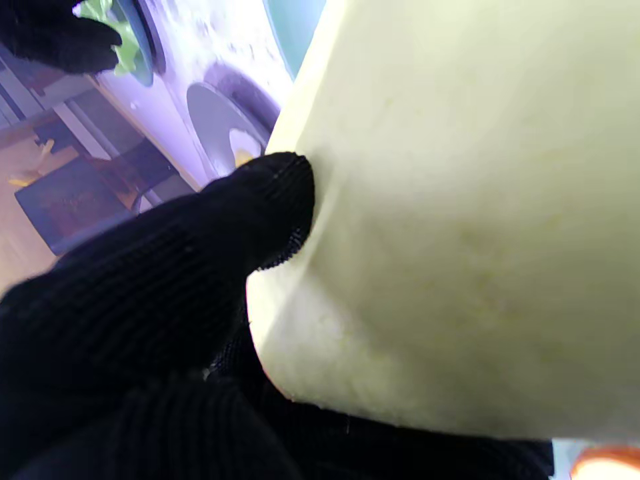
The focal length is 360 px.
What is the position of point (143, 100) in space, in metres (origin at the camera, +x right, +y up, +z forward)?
(-0.297, 0.235, 0.613)

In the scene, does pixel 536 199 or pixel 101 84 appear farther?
pixel 101 84

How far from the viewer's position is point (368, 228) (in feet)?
0.278

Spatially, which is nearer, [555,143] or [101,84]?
[555,143]

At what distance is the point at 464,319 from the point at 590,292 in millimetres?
23

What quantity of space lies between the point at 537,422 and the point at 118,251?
91 millimetres

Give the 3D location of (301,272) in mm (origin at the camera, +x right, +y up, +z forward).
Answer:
(-5, -9, 99)

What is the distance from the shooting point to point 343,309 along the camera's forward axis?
93 millimetres

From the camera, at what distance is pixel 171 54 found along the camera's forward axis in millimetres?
370

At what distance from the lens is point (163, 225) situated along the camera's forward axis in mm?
66

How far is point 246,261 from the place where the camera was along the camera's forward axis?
74 millimetres

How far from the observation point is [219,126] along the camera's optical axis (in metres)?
0.330

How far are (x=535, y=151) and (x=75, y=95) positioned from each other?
3.442ft

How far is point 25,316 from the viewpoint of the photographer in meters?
0.050

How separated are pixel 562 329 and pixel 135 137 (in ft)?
2.864

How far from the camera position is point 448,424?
8.6 cm

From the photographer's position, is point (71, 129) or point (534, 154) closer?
point (534, 154)
